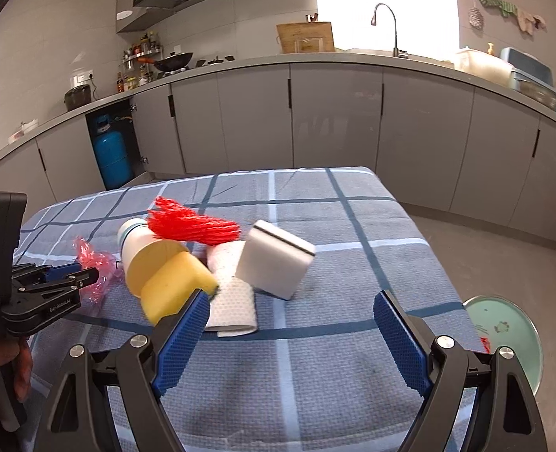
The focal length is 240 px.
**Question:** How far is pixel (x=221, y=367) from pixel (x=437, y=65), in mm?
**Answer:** 1160 millimeters

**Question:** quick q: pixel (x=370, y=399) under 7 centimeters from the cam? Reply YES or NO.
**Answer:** NO

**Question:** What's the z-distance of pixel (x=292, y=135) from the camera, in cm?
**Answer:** 116.3 centimeters

